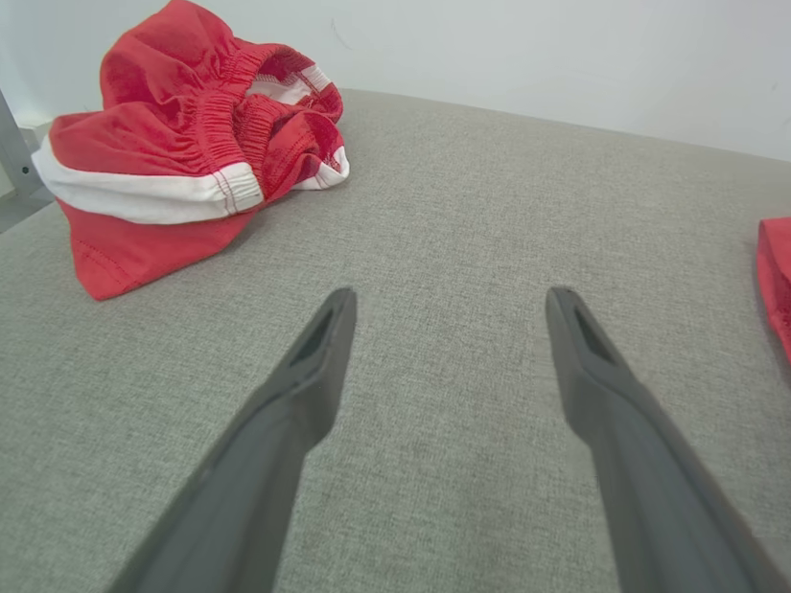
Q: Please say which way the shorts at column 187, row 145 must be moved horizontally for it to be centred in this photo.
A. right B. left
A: A. right
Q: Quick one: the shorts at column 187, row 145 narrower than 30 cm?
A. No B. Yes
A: B. Yes
